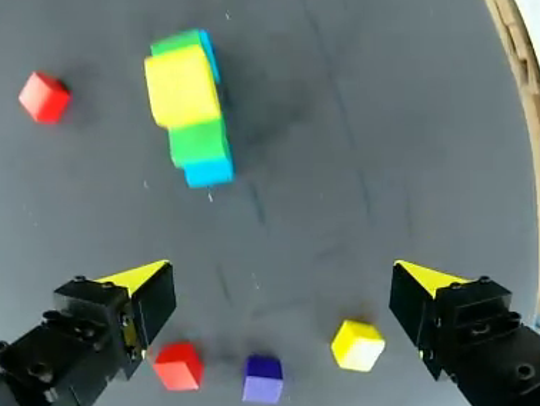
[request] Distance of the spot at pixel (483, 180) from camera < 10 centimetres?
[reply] No.
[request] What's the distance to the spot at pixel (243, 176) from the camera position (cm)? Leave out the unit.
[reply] 22.5
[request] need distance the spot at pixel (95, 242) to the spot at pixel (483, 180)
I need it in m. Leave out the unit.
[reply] 0.357
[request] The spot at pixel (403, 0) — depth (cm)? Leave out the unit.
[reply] 21.1
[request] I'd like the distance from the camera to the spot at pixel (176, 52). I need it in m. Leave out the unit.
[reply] 0.128
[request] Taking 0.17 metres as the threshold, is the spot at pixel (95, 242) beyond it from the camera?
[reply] Yes.
